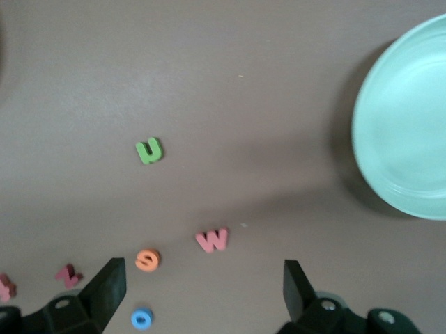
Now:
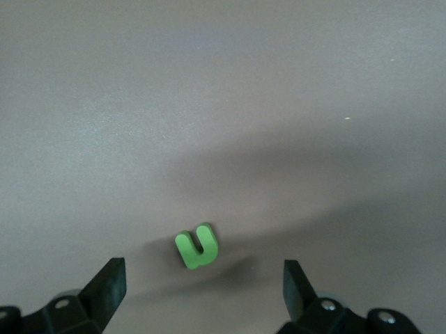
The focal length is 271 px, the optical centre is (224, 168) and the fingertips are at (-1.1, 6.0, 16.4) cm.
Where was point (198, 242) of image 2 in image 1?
[149, 148]
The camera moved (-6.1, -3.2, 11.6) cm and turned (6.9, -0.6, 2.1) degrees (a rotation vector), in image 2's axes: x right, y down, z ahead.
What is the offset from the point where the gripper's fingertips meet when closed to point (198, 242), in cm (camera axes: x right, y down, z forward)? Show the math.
In image 1: (149, 148)
Lens distortion: small
Corrected for the turn = (149, 148) rotated by (-6.9, 0.6, -2.1) degrees = (152, 183)
Parallax in y = 183 − 242 = -59 px
Pixels from centre = 183 − 168 = 15 px
Depth = (focal length × move down − pixels from centre × move ahead) / parallax = (271 × (-3.2) − 15 × 11.6) / (-59) = (-867.2 − 174) / (-59) = -1041.2 / (-59) = 17.6 cm
Right of the camera = (x − centre x) × depth / focal length = (198 − 224) × 17.6 / 271 = -1.7 cm
Down from the camera = (y − centre y) × depth / focal length = (242 − 168) × 17.6 / 271 = 4.8 cm
Offset = (right, down, depth) − fingertips = (-1.7, 4.8, 17.6) − (-1.1, 6.0, 16.4) = (-0.6, -1.2, 1.2) cm
If I closed now, would that point be between the fingertips? maybe
